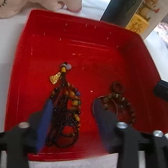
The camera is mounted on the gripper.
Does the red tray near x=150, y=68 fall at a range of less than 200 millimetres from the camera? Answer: no
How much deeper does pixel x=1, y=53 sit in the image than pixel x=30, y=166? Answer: 54 millimetres
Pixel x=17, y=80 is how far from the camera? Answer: 156 millimetres
